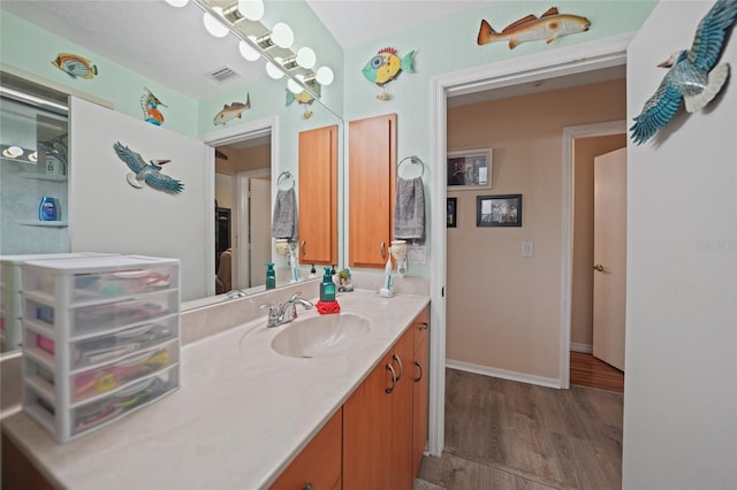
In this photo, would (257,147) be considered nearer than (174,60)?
No

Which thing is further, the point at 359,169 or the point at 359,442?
the point at 359,169

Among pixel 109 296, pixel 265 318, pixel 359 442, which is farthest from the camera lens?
pixel 265 318

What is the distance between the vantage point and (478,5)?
1.41 meters

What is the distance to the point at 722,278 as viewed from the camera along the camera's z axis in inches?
27.0

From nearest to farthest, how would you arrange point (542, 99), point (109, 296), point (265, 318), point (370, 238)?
1. point (109, 296)
2. point (265, 318)
3. point (370, 238)
4. point (542, 99)

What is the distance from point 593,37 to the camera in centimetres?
123

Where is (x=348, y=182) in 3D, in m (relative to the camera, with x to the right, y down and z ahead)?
(-0.13, -0.40, 1.76)

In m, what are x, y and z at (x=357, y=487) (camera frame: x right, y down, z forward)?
(-0.03, 0.61, 0.70)

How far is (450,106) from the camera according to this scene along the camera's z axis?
2.40 meters

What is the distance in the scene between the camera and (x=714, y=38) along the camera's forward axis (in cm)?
68

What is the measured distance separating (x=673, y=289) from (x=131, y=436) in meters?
1.43

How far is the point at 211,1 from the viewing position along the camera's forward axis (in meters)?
0.96

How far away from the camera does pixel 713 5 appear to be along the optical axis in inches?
27.4

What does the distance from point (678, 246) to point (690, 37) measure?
0.60m

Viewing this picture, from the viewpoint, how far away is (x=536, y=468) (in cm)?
142

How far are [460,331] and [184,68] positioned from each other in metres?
2.56

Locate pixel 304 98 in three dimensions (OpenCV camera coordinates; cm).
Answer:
(-34, -77, 145)

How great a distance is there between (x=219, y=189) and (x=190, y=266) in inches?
11.2

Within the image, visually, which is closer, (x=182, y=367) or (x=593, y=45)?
(x=182, y=367)

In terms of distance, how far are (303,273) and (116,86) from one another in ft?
3.44

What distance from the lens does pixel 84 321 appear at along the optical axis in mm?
480

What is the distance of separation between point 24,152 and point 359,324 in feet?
3.48
